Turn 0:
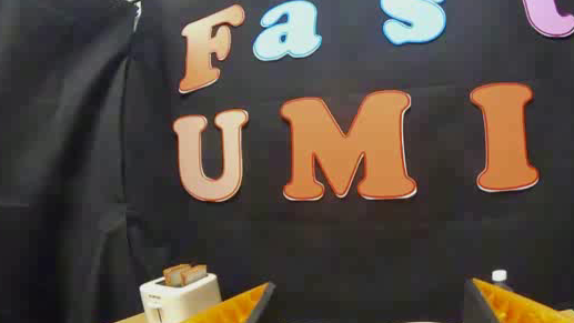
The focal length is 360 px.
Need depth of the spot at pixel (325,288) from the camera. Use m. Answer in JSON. {"estimate_m": 0.891}
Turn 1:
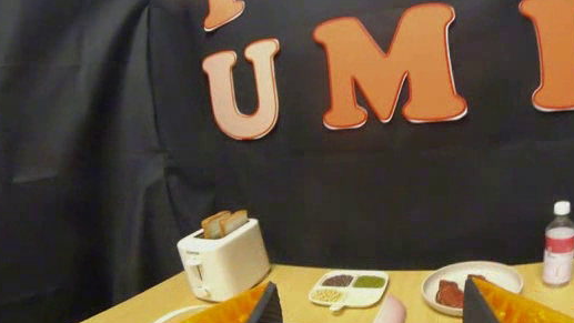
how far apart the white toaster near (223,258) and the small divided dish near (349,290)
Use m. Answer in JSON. {"estimate_m": 0.262}
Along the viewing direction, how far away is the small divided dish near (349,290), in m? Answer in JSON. {"estimate_m": 0.699}
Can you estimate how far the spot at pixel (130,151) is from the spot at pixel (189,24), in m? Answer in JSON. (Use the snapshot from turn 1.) {"estimate_m": 0.514}
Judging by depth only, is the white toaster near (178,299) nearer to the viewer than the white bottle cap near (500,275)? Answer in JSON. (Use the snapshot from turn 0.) {"estimate": false}
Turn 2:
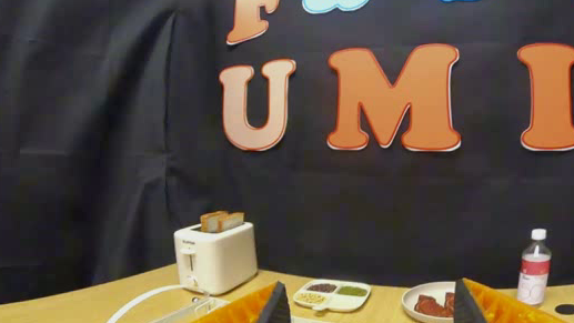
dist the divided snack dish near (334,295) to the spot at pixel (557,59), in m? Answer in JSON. {"estimate_m": 0.830}
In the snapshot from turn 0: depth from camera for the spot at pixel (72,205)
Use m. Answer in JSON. {"estimate_m": 1.043}
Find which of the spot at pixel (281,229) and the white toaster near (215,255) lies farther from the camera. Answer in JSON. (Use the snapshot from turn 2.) {"estimate": "spot at pixel (281,229)"}
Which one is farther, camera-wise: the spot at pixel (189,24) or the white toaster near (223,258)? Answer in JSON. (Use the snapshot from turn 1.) {"estimate": "spot at pixel (189,24)"}
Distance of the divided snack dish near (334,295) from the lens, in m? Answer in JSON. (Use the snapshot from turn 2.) {"estimate_m": 0.728}
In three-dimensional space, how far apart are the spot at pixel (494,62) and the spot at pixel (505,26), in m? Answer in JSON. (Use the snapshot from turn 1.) {"estimate_m": 0.103}
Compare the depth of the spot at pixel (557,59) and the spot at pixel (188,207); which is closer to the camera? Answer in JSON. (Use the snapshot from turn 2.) {"estimate": "spot at pixel (557,59)"}
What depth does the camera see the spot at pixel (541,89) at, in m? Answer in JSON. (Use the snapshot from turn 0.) {"estimate_m": 0.734}
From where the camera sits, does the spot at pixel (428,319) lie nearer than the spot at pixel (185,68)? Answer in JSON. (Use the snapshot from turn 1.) {"estimate": true}
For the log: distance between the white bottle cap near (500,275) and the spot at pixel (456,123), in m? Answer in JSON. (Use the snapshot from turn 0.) {"estimate_m": 0.434}
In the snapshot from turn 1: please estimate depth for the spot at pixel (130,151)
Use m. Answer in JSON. {"estimate_m": 1.143}
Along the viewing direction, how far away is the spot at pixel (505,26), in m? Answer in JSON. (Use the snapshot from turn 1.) {"estimate_m": 0.633}
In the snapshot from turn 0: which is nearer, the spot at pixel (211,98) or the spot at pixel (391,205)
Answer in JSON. {"estimate": "spot at pixel (391,205)"}
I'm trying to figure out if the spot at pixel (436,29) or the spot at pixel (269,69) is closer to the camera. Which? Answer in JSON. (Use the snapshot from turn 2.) {"estimate": "spot at pixel (436,29)"}
